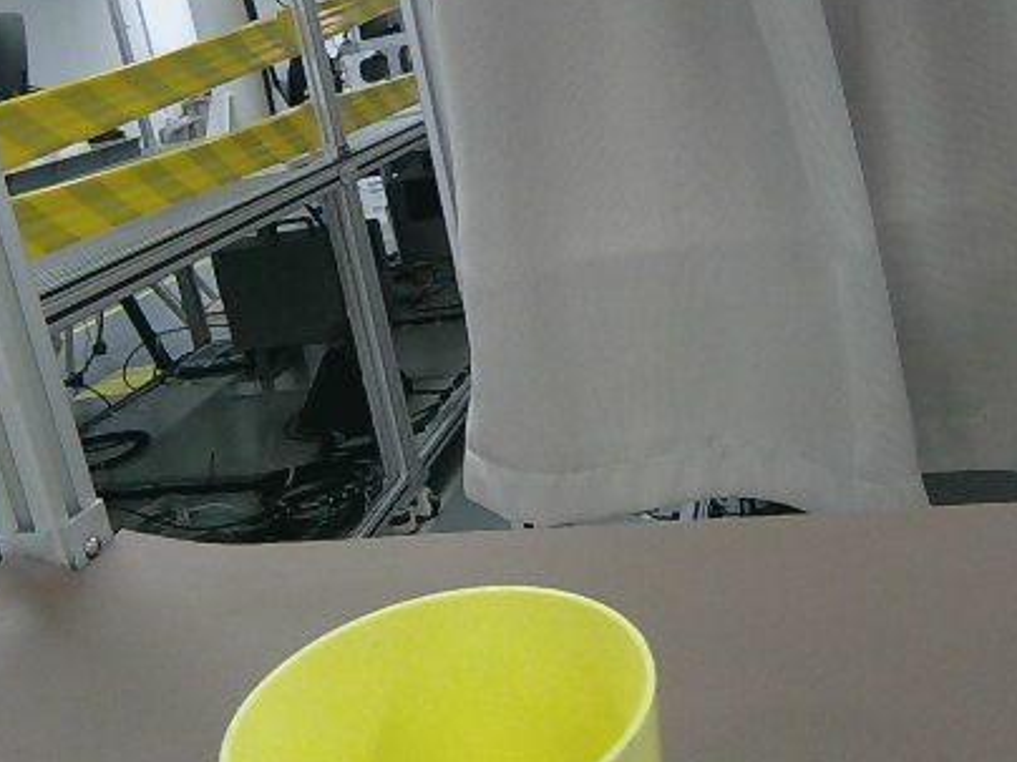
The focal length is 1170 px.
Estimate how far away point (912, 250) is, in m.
0.939
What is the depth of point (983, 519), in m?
0.405
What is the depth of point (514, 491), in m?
1.039
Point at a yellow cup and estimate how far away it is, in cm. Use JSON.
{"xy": [461, 717], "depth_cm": 23.7}
